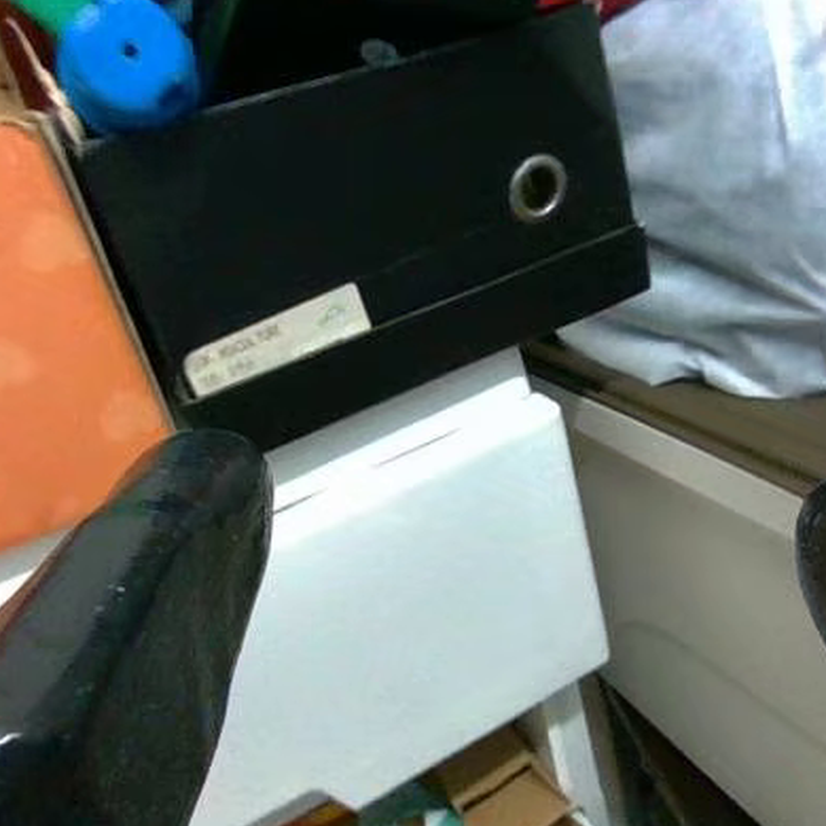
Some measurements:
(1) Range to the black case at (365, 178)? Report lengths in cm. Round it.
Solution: 31 cm
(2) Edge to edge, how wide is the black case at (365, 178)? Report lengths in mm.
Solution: 116 mm
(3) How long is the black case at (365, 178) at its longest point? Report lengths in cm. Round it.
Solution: 20 cm
